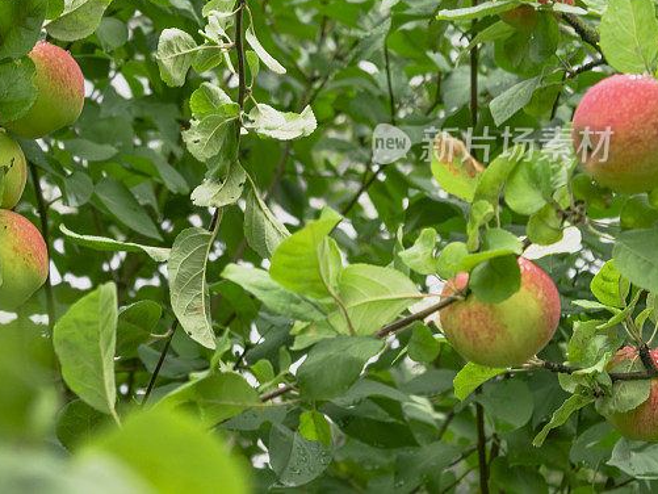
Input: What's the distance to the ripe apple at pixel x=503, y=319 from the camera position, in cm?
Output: 89.7 cm or so.
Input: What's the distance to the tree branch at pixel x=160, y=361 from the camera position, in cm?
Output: 97.7 cm or so.
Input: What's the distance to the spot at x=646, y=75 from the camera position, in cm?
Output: 91.5 cm or so.
